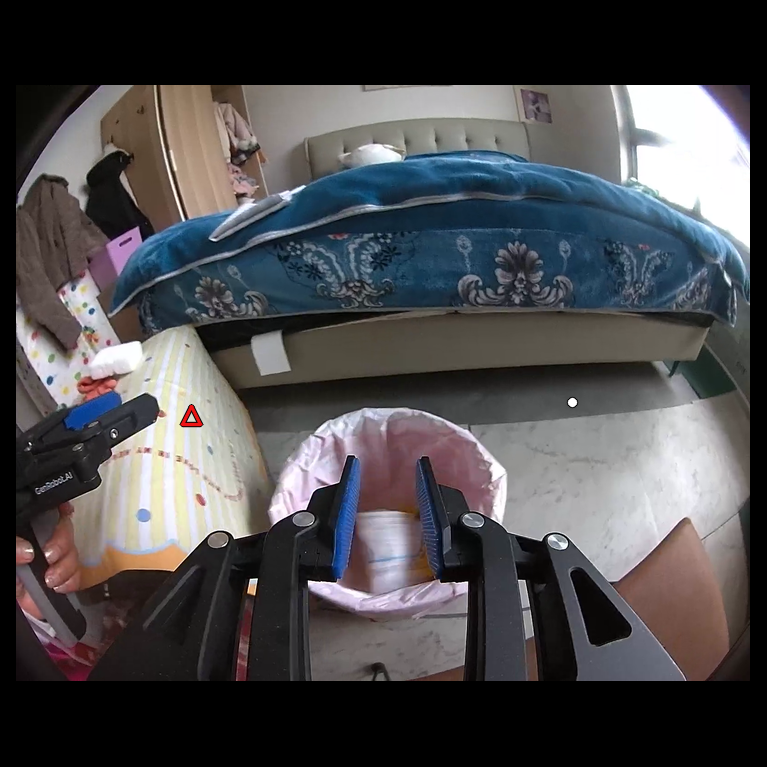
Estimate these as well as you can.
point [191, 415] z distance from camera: 331 mm
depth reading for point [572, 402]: 674 mm
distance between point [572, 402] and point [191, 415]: 868 mm
